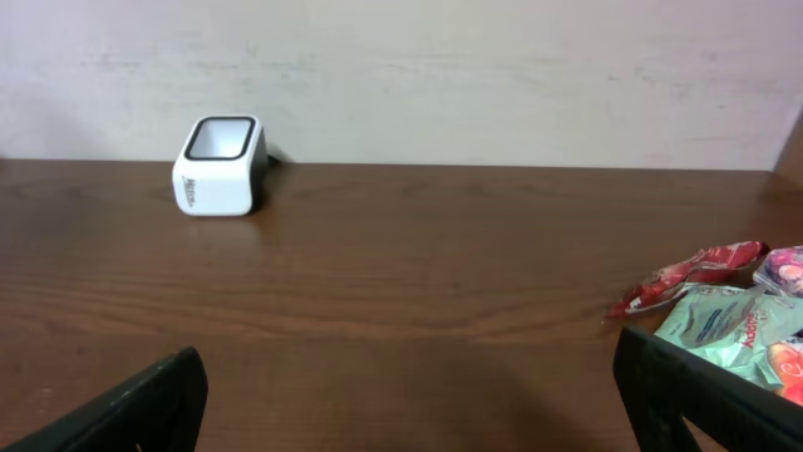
9 inches forward along the gripper axis — would that still leave it short of the green packet?
Answer: No.
Is the green packet located at the right of the gripper, in this picture?
Answer: Yes.
